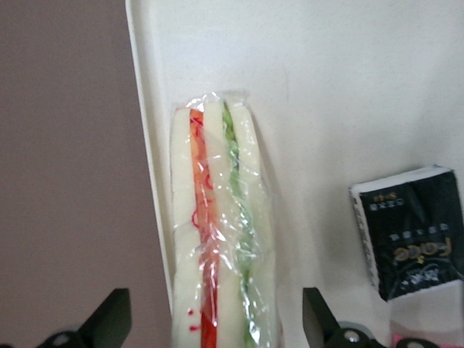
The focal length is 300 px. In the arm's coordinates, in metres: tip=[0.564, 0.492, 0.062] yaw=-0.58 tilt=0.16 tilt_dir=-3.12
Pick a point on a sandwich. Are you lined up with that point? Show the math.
Sandwich: at (219, 234)
Spot straight below the gripper: (219, 291)
Gap right in the picture: about 0.003 m
Gap up in the picture: about 0.034 m
Picture right, in the arm's axes = (cos(yaw), sin(yaw)) = (cos(-0.58), sin(-0.58)) = (0.836, -0.548)
Picture up, in the arm's axes = (-sin(yaw), cos(yaw)) = (0.548, 0.836)
Move = gap right * picture right + gap up * picture up = 0.003 * (0.836, -0.548) + 0.034 * (0.548, 0.836) = (0.021, 0.027) m
New position = tip + move = (0.564, 0.492) + (0.021, 0.027) = (0.585, 0.519) m
Distance to move = sqrt(0.021^2 + 0.027^2) = 0.034 m
Lined up (within 0.02 m)? 0.034 >= 0.02, so no
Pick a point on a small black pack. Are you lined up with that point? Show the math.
Small black pack: at (411, 231)
Spot straight below the gripper: (219, 291)
Gap right in the picture: about 0.104 m
Gap up in the picture: about 0.022 m
Picture right, in the arm's axes = (cos(yaw), sin(yaw)) = (cos(-0.58), sin(-0.58)) = (0.836, -0.548)
Picture up, in the arm's axes = (-sin(yaw), cos(yaw)) = (0.548, 0.836)
Move = gap right * picture right + gap up * picture up = 0.104 * (0.836, -0.548) + 0.022 * (0.548, 0.836) = (0.099, -0.039) m
New position = tip + move = (0.564, 0.492) + (0.099, -0.039) = (0.663, 0.453) m
Distance to move = sqrt(0.099^2 + (-0.039)^2) = 0.106 m
Lined up (within 0.02 m)? 0.106 >= 0.02, so no
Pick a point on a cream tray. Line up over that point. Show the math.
Cream tray: at (336, 94)
Spot straight below the gripper: (219, 291)
Gap right in the picture: about 0.065 m
Gap up in the picture: about 0.100 m
Picture right, in the arm's axes = (cos(yaw), sin(yaw)) = (cos(-0.58), sin(-0.58)) = (0.836, -0.548)
Picture up, in the arm's axes = (-sin(yaw), cos(yaw)) = (0.548, 0.836)
Move = gap right * picture right + gap up * picture up = 0.065 * (0.836, -0.548) + 0.100 * (0.548, 0.836) = (0.109, 0.048) m
New position = tip + move = (0.564, 0.492) + (0.109, 0.048) = (0.673, 0.540) m
Distance to move = sqrt(0.109^2 + 0.048^2) = 0.119 m
Already lined up (within 0.02 m)? 0.119 >= 0.02, so no
